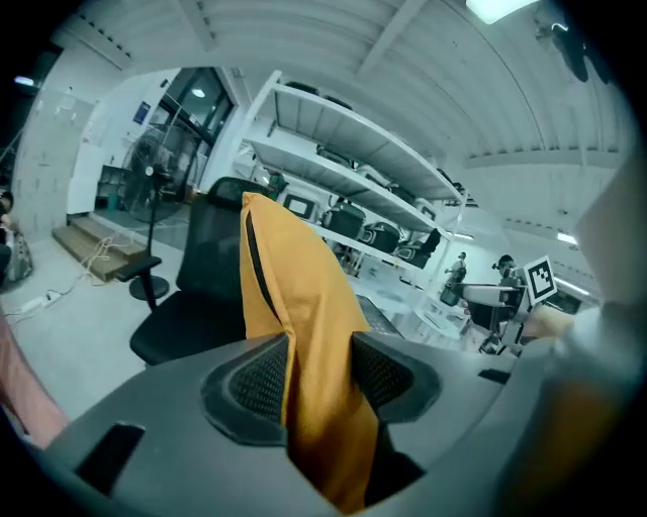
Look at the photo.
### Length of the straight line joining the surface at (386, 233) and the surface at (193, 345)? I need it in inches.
Roughly 54.7 inches.

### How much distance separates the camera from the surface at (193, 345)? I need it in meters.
Maybe 0.445 meters.

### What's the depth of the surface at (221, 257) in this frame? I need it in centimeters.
The camera is 72.8 centimeters from the surface at (221, 257).

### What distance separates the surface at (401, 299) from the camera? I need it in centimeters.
About 136.4 centimeters from the camera.

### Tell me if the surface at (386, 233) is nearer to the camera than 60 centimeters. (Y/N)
N

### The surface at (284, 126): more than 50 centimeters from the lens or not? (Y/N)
Y

